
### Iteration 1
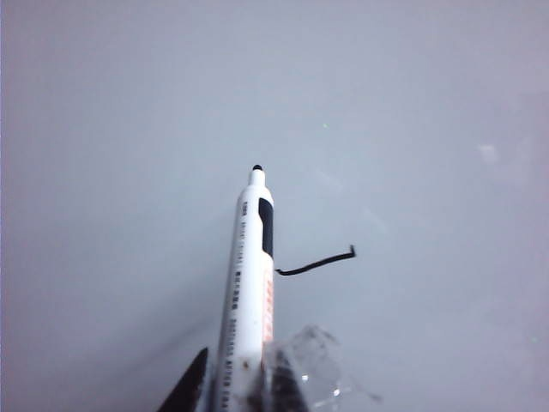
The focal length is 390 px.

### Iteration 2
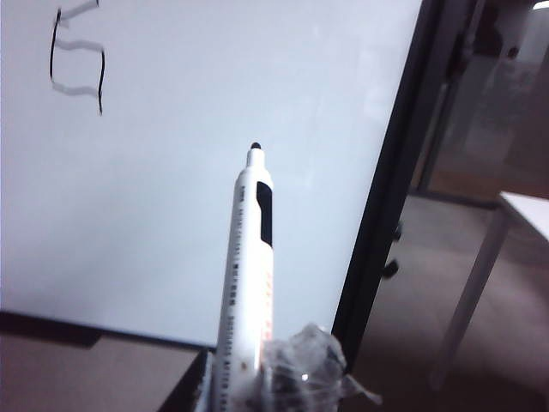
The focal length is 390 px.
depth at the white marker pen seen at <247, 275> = 11.6 cm.
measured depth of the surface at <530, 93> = 282.0 cm.
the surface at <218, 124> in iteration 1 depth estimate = 24.9 cm.
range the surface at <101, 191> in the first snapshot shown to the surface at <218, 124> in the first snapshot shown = 9.7 cm.
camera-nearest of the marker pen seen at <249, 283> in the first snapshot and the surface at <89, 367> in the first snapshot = The marker pen seen at <249, 283> in the first snapshot.
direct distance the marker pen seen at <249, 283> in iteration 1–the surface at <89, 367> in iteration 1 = 23.7 cm.
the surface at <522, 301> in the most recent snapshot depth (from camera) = 200.1 cm.
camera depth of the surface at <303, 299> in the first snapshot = 22.4 cm.
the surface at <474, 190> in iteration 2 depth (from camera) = 315.2 cm.
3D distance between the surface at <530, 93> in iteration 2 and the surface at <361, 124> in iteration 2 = 304.4 cm.
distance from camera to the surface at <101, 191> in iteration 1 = 27.2 cm.
